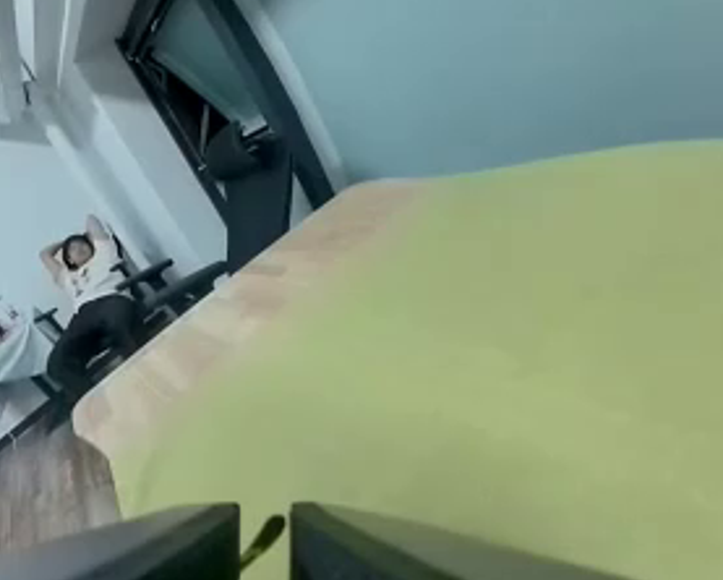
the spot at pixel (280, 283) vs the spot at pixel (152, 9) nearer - The spot at pixel (280, 283)
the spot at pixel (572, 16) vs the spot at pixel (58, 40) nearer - The spot at pixel (572, 16)
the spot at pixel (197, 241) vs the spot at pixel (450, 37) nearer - The spot at pixel (450, 37)
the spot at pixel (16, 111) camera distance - 1.77 meters
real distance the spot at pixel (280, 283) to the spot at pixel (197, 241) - 1.60 meters
